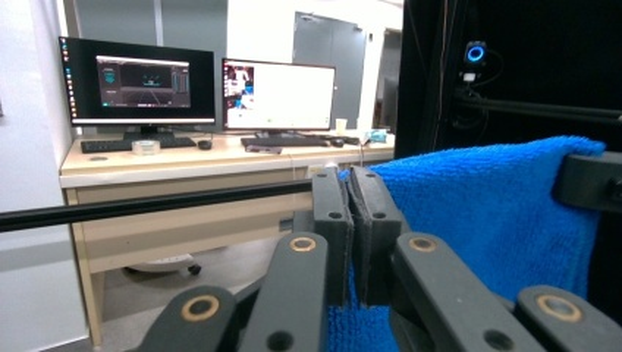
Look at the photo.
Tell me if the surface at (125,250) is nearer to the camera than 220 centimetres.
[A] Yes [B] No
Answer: A
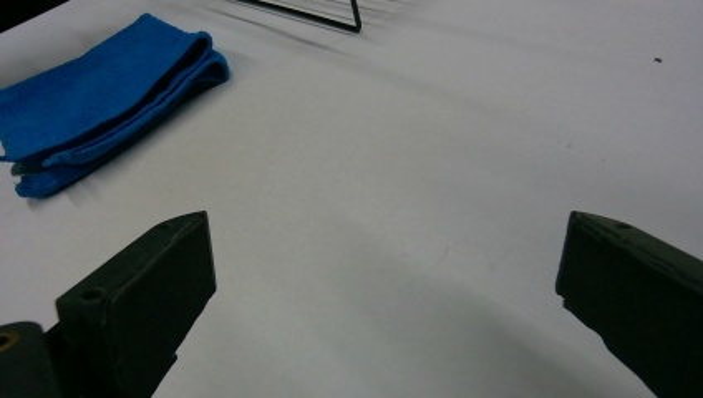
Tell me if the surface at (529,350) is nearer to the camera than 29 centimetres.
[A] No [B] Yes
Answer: B
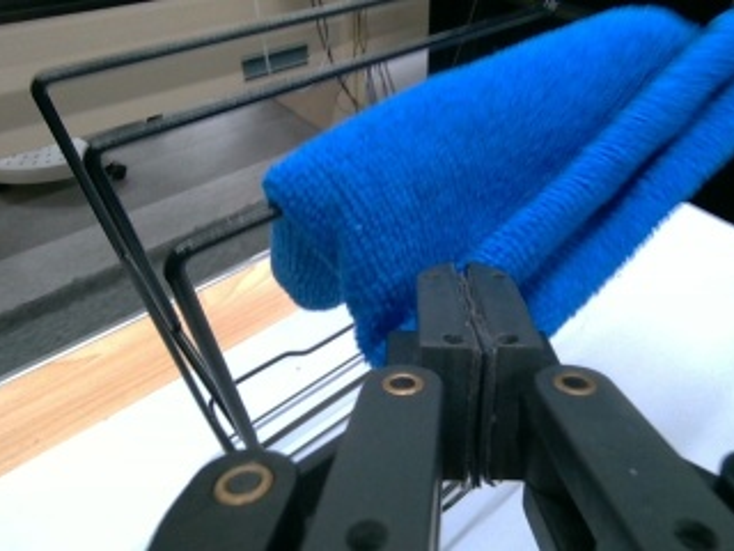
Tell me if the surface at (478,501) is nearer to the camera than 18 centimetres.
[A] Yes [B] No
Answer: B
